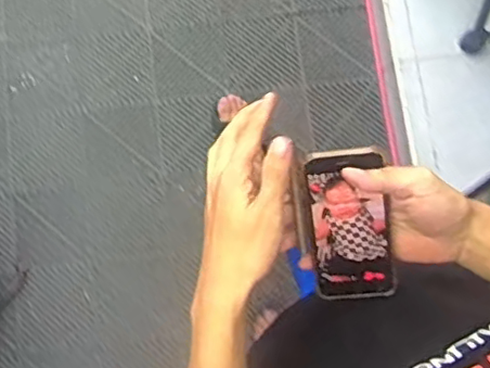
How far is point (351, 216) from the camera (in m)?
0.519
